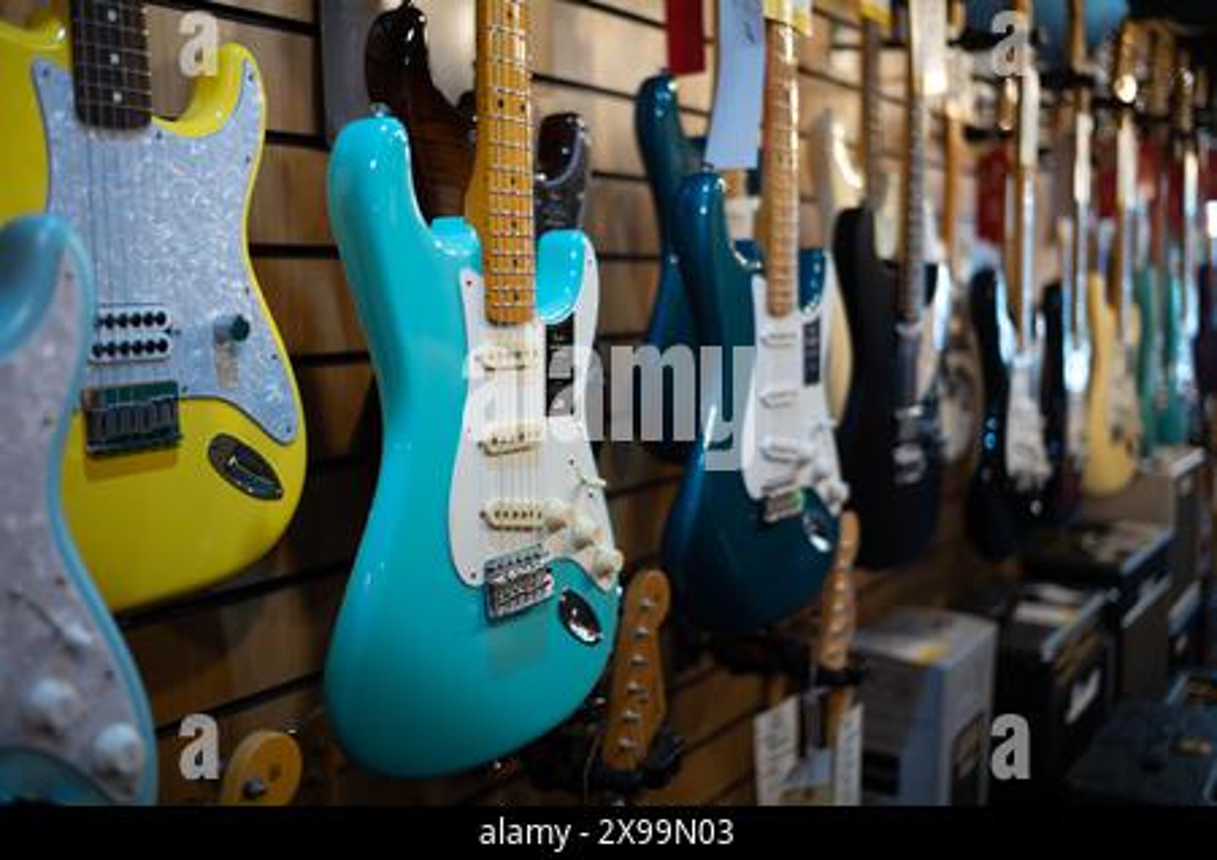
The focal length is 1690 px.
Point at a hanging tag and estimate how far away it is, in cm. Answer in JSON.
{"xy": [774, 747], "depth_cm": 168.4}
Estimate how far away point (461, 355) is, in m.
1.235
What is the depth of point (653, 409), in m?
1.541
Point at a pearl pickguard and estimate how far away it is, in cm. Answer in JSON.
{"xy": [171, 244], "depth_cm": 116.5}
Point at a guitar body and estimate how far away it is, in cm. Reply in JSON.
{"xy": [434, 482], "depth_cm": 121.1}
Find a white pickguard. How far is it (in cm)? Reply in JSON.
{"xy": [531, 466], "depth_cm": 129.7}
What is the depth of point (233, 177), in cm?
120.2
